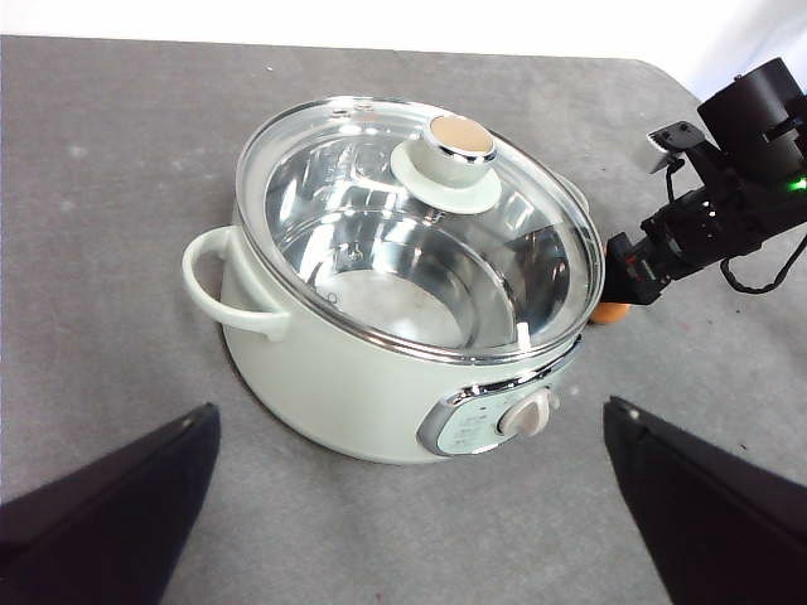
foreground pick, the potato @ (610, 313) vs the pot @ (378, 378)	the pot
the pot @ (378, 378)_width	21.6cm
